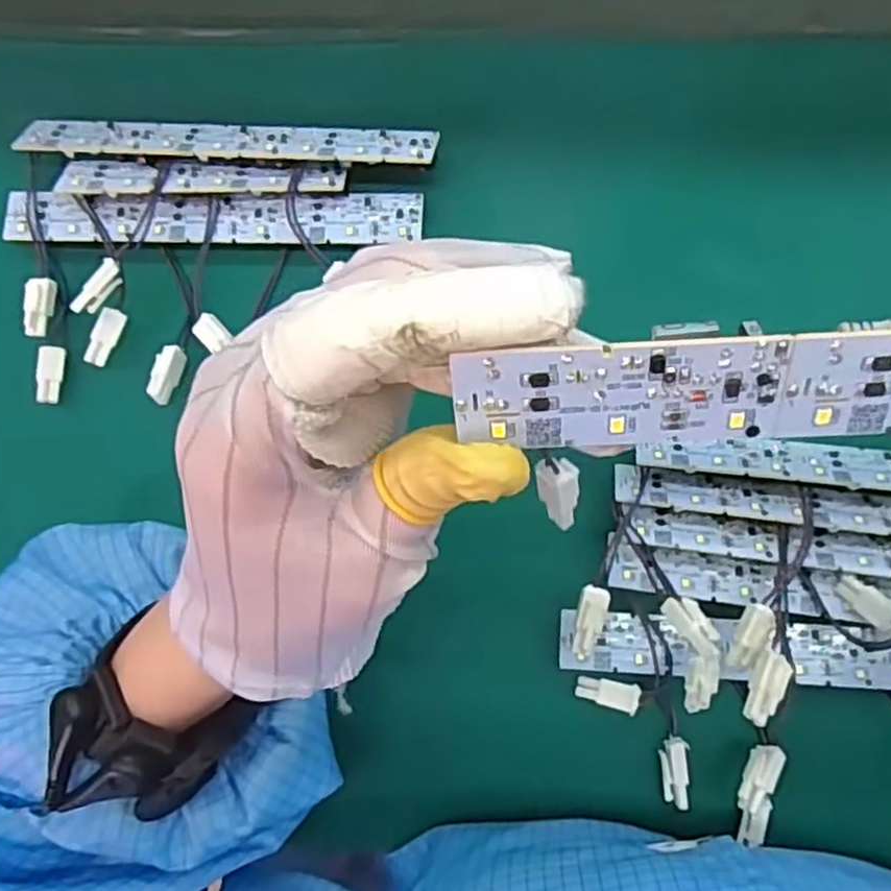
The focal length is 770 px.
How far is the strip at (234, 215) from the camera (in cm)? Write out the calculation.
Opposite edges: (2, 218), (424, 218)
Actual span ≈ 18.9 cm
Span in the image = 424 − 2 = 422 px
Distance from the camera = focal length × actual span ÷ span in the image = 770 × 18.9 ÷ 422 = 34.5 cm
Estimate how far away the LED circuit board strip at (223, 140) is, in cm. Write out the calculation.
Opposite edges: (16, 137), (436, 148)
Actual span ≈ 18.7 cm
Span in the image = √((436 − 16)² + (148 − 137)²) = 420 px
Distance from the camera = focal length × actual span ÷ span in the image = 770 × 18.7 ÷ 420 = 34.3 cm
